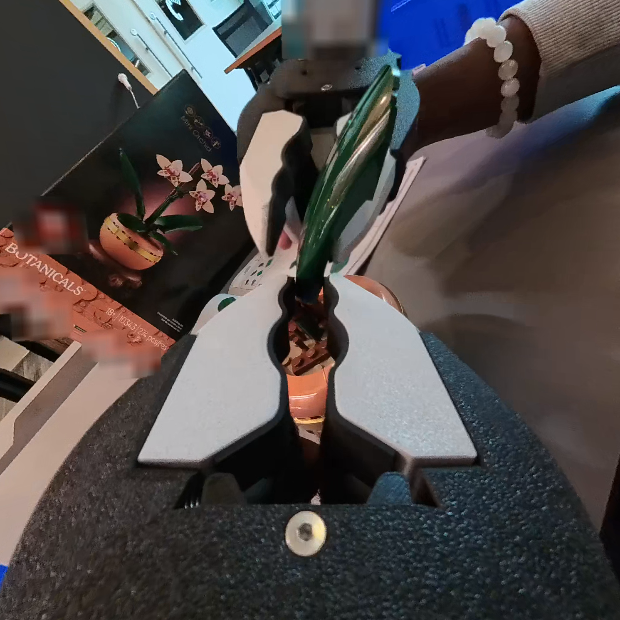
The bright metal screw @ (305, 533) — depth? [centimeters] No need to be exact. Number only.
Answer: 5
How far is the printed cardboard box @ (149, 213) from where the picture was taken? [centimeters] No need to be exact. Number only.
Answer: 35
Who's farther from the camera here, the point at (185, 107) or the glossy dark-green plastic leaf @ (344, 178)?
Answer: point at (185, 107)
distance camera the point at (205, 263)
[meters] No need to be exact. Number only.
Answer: 0.40
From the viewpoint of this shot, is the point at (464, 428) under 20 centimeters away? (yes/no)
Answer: Yes.
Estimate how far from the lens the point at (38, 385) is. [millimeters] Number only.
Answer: 594
